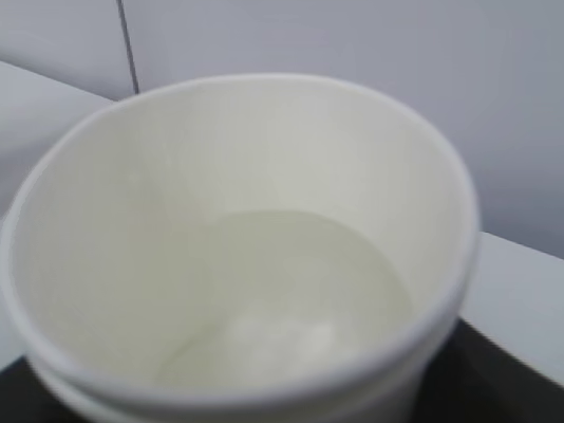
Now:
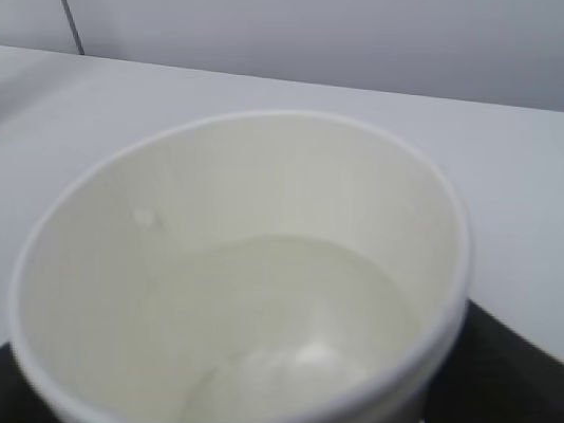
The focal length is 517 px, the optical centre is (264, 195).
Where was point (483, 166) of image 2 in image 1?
[499, 319]
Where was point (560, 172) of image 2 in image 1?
out of view
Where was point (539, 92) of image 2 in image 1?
[560, 233]
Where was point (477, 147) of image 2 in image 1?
[496, 296]
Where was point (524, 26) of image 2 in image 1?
[554, 177]
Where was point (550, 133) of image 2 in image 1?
out of view
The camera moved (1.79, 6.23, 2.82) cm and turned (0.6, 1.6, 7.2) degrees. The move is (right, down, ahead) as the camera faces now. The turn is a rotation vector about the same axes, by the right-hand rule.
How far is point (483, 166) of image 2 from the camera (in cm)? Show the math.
In image 1: (499, 319)
Lens distortion: small
Corrected for the turn = (499, 319) rotated by (-0.6, -1.6, -7.2) degrees = (496, 294)
Parallax in y = 294 - 166 = 128 px
Pixels from centre = 294 - 195 = 99 px
Depth = (focal length × move down - pixels from centre × move ahead) / parallax = (517 × 6.23 - 99 × 2.82) / 128 = (3220.91 - 279.18) / 128 = 2941.73 / 128 = 23.0 cm
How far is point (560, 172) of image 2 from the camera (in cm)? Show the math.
In image 1: out of view, so can't triangulate
Depth ≈ 22.2 cm
